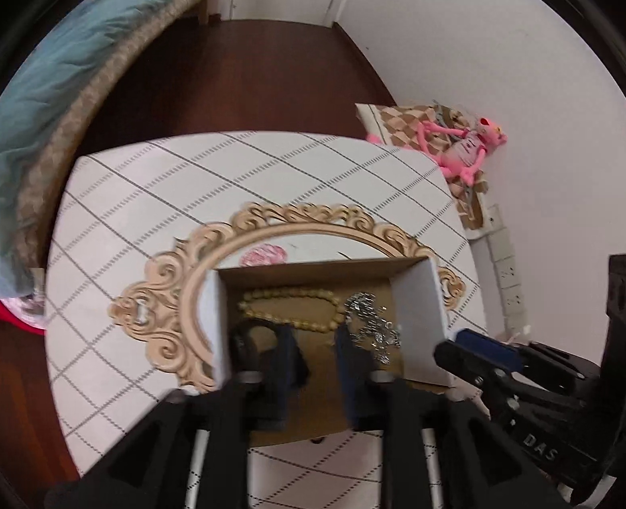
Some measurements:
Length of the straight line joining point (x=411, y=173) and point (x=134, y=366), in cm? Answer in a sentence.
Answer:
The distance is about 42.0 cm.
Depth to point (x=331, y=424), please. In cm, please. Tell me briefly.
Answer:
15.0 cm or so.
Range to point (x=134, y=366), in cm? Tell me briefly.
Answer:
Around 16.8 cm.
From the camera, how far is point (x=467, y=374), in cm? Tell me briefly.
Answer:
Maybe 11.1 cm.
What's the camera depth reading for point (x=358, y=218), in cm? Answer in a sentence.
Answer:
The camera is 27.9 cm from point (x=358, y=218).
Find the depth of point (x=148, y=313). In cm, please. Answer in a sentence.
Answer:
I'd say 18.9 cm.
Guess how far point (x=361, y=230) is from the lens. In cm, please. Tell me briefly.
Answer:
About 27.5 cm.
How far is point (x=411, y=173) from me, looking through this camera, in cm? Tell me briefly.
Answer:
Depth: 33.2 cm.
